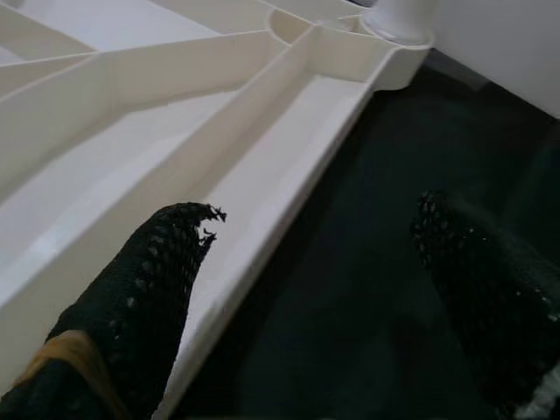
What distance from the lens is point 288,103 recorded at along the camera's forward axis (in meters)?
0.253

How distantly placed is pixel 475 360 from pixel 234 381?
0.290 feet

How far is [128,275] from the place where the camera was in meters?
0.063

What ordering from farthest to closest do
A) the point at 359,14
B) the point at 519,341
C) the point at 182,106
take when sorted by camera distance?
the point at 359,14, the point at 182,106, the point at 519,341

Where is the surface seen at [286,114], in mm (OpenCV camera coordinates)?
(3, -62, 246)

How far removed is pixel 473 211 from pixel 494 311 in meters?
0.024

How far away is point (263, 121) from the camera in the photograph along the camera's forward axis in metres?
0.235

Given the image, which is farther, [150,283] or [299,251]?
[299,251]

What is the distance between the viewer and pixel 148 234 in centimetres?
7.5

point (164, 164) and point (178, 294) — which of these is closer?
point (178, 294)

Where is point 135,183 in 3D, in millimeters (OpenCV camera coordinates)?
(-53, -7, 127)

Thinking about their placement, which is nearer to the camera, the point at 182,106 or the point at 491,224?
the point at 491,224

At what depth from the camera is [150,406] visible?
65mm

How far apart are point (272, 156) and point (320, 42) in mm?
124

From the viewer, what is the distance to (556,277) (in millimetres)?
61

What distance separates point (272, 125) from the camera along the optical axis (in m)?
0.234

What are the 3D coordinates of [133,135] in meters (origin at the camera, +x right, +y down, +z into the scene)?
(-0.080, -0.037, 0.190)

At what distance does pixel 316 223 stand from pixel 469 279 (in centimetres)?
11.7

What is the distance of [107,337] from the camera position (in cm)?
5.5

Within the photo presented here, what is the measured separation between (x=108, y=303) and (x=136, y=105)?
0.574 feet

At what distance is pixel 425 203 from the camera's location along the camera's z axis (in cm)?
9.4

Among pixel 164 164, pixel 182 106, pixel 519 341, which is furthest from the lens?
pixel 182 106
